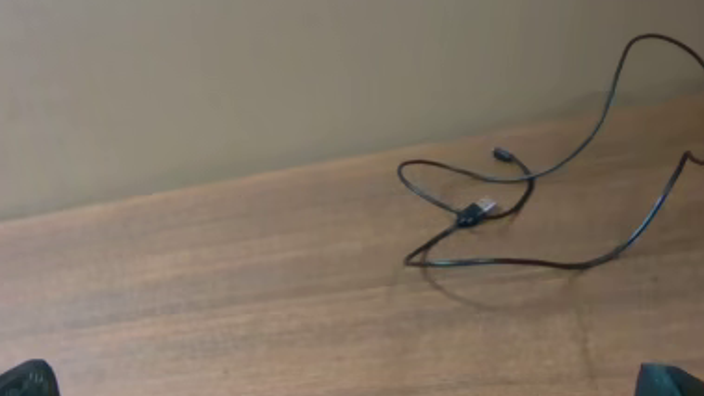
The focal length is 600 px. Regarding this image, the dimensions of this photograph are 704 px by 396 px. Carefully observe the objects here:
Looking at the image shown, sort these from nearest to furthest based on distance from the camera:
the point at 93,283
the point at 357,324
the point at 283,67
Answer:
the point at 357,324 < the point at 93,283 < the point at 283,67

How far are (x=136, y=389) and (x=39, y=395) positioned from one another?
1.092 feet

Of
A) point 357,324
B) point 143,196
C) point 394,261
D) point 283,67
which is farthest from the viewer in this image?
point 143,196

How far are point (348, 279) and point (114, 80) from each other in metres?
0.356

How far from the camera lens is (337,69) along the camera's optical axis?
60.4 centimetres

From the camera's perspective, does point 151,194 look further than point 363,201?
Yes

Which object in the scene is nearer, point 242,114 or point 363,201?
point 363,201

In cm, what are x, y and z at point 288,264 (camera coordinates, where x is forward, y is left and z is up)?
(48.1, 5.0, -5.3)

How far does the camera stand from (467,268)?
1.389 feet

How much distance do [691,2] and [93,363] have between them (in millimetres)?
592

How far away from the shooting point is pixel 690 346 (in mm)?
319

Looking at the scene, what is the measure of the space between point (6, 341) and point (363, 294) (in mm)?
291

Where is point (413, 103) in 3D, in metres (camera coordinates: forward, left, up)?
(0.616, -0.063, 0.098)

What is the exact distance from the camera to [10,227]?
68.5cm

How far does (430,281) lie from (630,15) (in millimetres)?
338

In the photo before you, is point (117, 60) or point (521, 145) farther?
point (117, 60)

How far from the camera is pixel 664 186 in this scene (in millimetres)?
449

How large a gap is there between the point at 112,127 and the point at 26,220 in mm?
160

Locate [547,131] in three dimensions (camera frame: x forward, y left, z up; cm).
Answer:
(57.6, -18.8, 6.5)

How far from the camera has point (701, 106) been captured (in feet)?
1.790

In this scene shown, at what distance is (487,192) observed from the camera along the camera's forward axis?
1.659 ft

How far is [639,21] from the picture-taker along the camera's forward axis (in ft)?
1.832

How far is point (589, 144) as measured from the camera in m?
0.534
